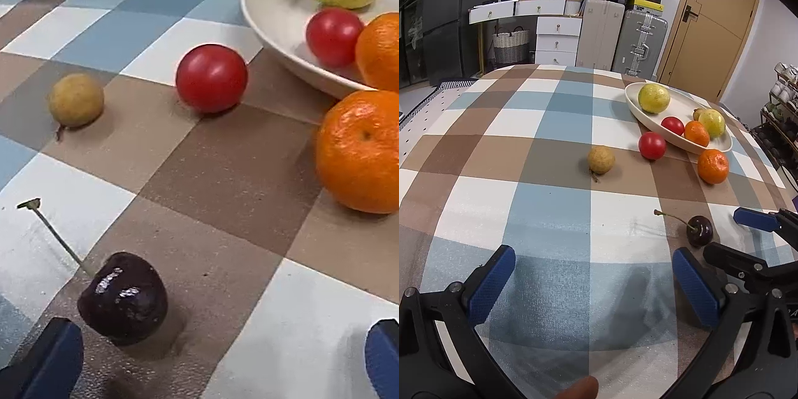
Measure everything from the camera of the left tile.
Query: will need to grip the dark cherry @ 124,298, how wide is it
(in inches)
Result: ~1.0 inches
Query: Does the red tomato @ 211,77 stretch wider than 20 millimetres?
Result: yes
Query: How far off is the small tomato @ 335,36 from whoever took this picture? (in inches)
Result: ~6.9 inches
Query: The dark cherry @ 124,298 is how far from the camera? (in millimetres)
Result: ~119 millimetres
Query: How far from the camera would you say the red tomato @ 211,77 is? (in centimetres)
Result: ~17.1 centimetres
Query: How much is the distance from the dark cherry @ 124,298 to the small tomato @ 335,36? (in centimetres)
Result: ~14.2 centimetres
